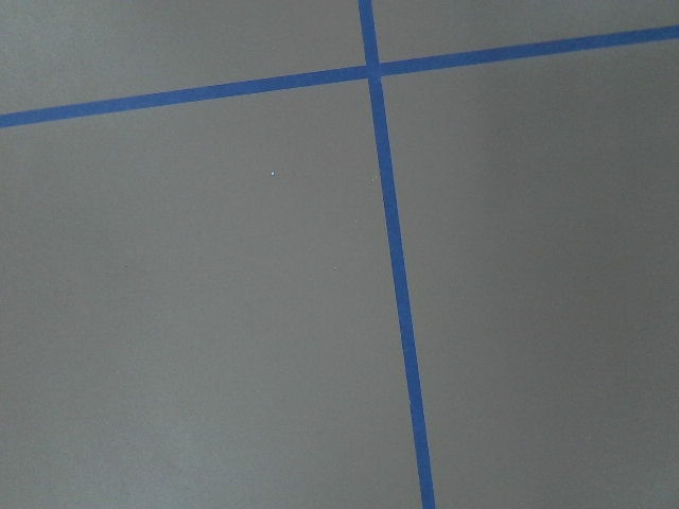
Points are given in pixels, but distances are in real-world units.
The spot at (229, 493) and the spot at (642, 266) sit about 367 mm from each other.
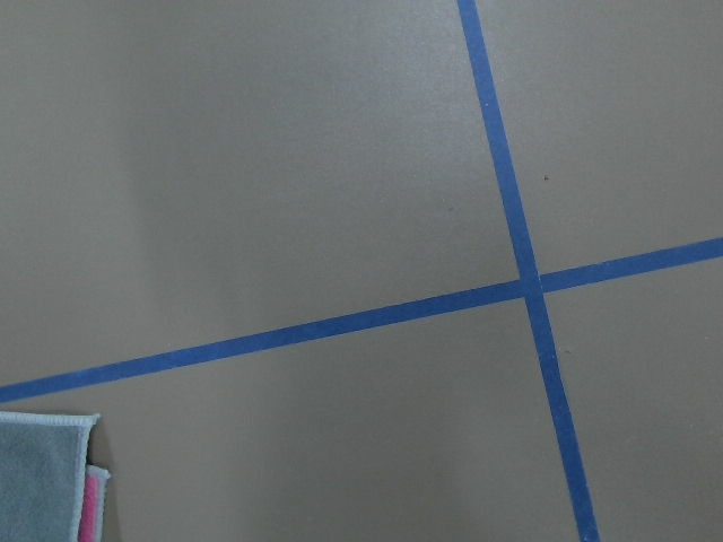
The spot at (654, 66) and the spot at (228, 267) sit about 269 mm from each other.
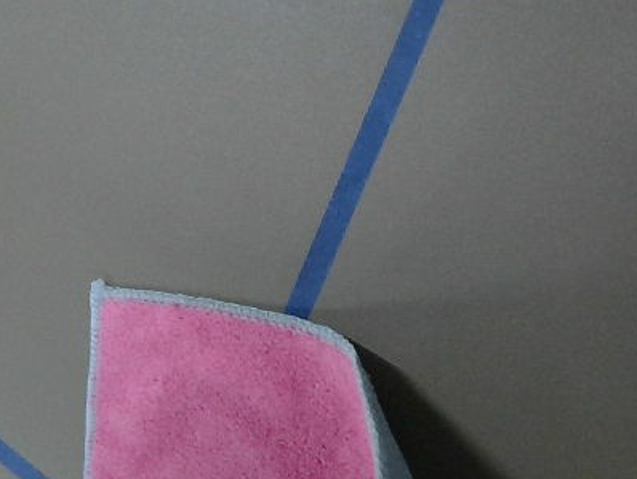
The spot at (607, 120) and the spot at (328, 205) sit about 96 mm from each other.
